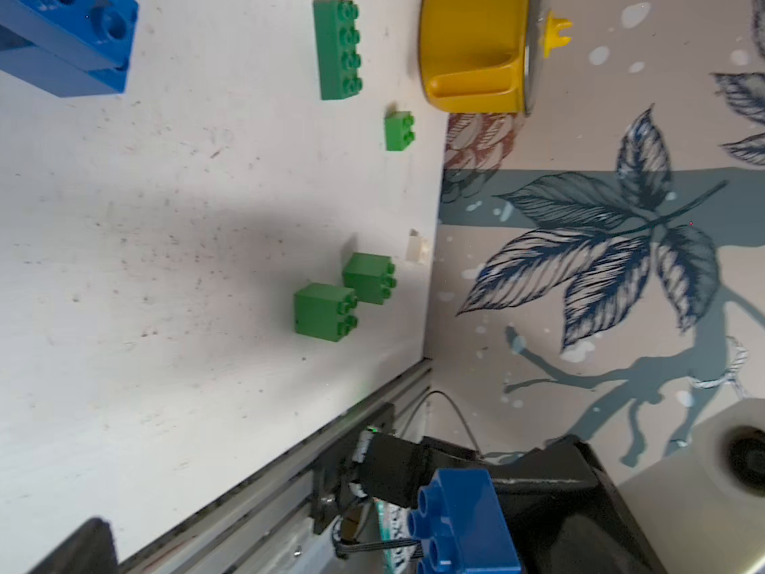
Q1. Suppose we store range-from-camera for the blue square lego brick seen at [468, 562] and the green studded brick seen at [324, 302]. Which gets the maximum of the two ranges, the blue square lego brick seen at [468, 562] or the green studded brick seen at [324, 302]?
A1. the green studded brick

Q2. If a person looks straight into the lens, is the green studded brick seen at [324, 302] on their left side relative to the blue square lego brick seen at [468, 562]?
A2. no

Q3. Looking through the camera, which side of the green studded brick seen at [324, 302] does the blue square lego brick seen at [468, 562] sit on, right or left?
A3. right

